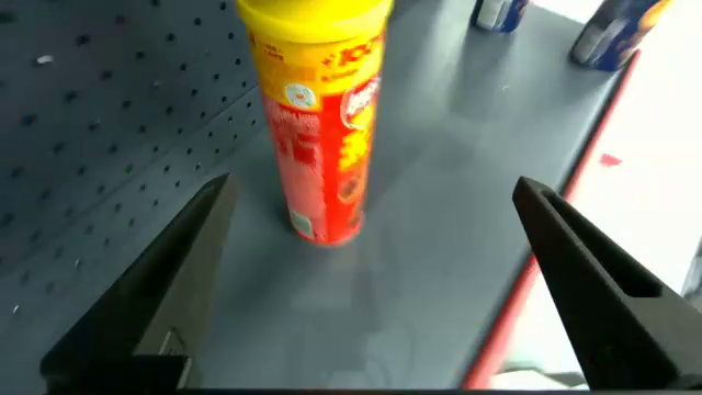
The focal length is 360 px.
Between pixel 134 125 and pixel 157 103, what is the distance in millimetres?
24

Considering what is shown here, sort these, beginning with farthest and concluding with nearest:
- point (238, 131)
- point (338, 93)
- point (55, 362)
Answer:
point (238, 131) > point (338, 93) > point (55, 362)

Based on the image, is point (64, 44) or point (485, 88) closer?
point (64, 44)

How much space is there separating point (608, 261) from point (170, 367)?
102 mm

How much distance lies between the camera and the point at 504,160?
0.368 metres

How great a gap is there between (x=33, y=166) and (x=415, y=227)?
0.927ft

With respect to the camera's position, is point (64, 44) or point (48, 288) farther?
point (48, 288)

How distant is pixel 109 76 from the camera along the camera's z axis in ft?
0.773

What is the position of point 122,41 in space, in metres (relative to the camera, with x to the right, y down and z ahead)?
(-0.147, -0.106, 0.229)

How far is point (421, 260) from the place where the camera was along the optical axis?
30.9 centimetres

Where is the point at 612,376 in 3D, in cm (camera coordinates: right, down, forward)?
(5.9, 3.8, 8.0)

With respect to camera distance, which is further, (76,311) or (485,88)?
(485,88)

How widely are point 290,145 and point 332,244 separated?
12.6cm

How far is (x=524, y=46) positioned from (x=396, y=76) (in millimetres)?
189

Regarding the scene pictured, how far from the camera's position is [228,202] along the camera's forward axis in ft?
0.386

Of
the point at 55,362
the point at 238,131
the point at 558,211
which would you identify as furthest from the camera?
the point at 238,131

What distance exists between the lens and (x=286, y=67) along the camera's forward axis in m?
0.163

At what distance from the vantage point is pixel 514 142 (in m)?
0.382

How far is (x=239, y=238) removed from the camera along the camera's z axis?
1.047 ft

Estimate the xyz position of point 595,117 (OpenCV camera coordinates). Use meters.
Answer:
(0.278, -0.100, 0.403)

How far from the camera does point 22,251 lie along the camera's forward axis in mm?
249

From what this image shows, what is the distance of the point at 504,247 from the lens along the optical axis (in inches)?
12.42

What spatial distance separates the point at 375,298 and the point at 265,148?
19.4 centimetres
